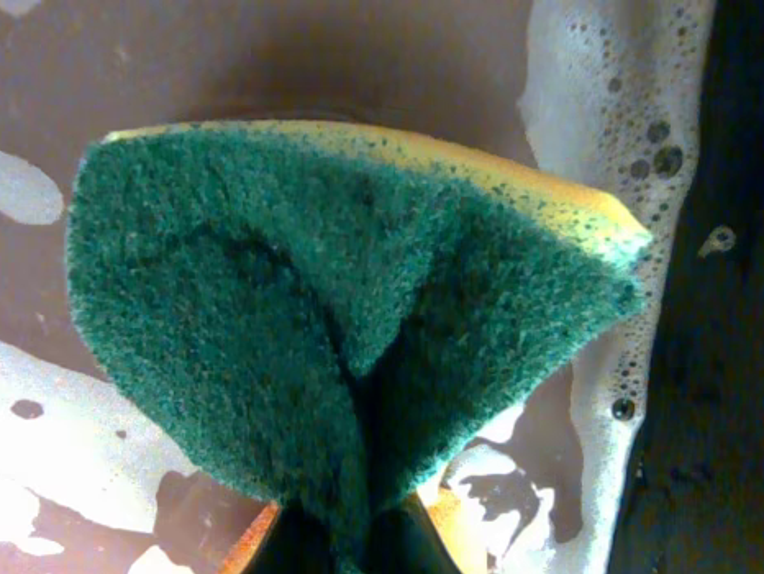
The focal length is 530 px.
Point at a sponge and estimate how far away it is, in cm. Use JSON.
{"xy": [343, 279], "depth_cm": 7.4}
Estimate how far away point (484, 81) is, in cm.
8.9
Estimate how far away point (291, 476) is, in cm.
7.7
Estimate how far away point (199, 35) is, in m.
0.084
